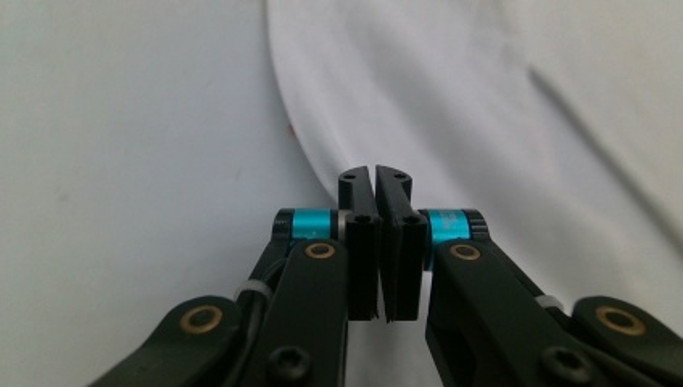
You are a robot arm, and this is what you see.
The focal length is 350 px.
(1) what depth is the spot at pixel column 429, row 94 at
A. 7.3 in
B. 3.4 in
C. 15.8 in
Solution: A. 7.3 in
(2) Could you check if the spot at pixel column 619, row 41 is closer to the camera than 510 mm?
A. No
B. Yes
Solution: B. Yes
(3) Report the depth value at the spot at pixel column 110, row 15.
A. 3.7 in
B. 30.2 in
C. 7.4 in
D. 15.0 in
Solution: C. 7.4 in
